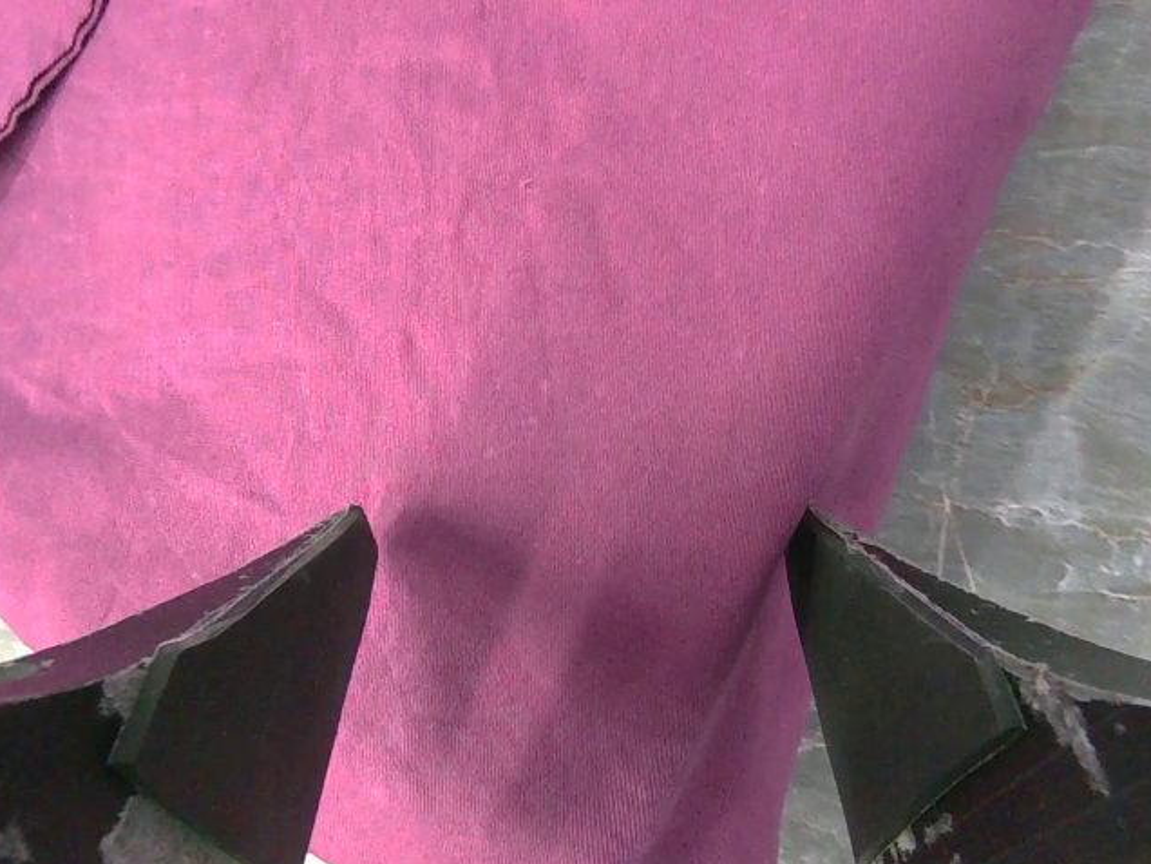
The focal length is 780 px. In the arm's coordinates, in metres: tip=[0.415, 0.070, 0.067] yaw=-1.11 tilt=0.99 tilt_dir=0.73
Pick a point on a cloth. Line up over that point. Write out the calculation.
Cloth: at (489, 267)
Going straight down, the gripper lands at: (578, 525)
Error right in the picture: about -0.023 m
Error up in the picture: about 0.054 m
Picture right, in the arm's axes = (cos(yaw), sin(yaw)) = (cos(-1.11), sin(-1.11)) = (0.445, -0.896)
Picture up, in the arm's axes = (-sin(yaw), cos(yaw)) = (0.896, 0.445)
Move = error right * picture right + error up * picture up = -0.023 * (0.445, -0.896) + 0.054 * (0.896, 0.445) = (0.038, 0.045) m
New position = tip + move = (0.415, 0.070) + (0.038, 0.045) = (0.453, 0.115) m
Length of the move = sqrt(0.038^2 + 0.045^2) = 0.059 m
Already lined up (within 0.02 m)? 0.059 >= 0.02, so no
